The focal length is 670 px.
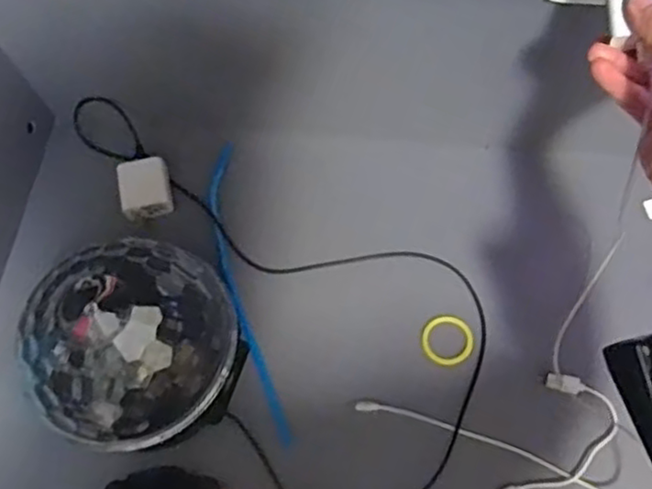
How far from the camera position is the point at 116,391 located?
18.45 inches

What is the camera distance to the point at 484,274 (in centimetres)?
60.6

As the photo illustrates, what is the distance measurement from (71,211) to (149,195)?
5.06 inches

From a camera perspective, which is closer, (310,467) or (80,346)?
(80,346)

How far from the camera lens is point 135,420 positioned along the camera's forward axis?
0.482 metres

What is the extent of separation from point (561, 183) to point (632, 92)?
0.216m

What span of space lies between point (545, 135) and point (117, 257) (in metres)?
0.396

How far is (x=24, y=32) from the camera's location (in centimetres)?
60.1

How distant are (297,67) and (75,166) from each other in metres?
0.264

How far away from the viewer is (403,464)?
53.8 centimetres

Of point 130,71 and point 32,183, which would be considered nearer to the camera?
point 130,71

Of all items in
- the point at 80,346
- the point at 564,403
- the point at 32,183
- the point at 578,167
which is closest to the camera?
the point at 80,346

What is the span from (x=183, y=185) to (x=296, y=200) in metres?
0.109

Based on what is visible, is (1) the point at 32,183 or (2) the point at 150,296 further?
(1) the point at 32,183

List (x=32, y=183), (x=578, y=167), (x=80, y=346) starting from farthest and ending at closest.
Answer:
(x=32, y=183) → (x=578, y=167) → (x=80, y=346)

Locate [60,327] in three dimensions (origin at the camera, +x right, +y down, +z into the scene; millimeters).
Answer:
(-178, 56, 465)

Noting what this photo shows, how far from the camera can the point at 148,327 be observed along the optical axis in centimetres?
47.5

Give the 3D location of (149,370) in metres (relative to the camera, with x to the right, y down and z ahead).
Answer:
(-0.121, 0.087, 0.473)

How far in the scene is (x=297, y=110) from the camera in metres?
0.624

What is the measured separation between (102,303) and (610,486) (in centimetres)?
40.8

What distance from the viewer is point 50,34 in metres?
0.605

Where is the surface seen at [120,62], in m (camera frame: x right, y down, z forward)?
(-0.184, -0.163, 0.618)

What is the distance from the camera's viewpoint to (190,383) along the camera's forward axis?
0.493 meters
